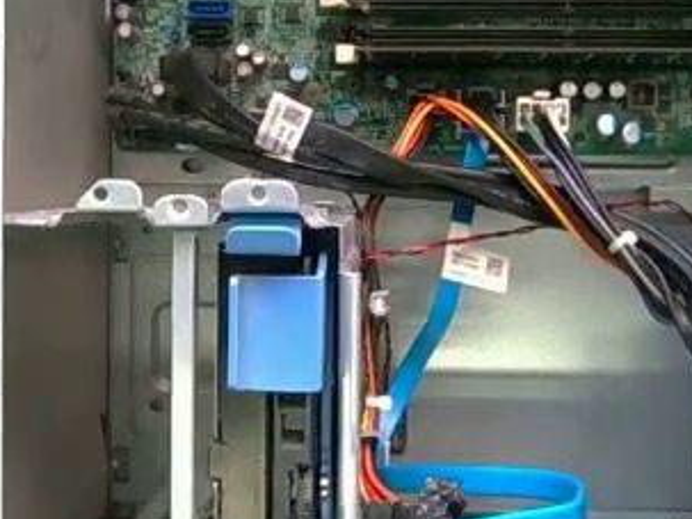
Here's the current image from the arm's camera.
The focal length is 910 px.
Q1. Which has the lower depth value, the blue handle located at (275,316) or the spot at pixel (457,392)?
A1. blue handle located at (275,316)

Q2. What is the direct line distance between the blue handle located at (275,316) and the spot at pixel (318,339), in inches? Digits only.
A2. 0.4

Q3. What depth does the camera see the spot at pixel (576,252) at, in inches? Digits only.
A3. 14.2

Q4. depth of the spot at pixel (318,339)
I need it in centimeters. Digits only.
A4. 20.8

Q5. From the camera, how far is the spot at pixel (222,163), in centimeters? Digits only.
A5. 35.3

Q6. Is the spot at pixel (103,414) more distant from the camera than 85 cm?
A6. no

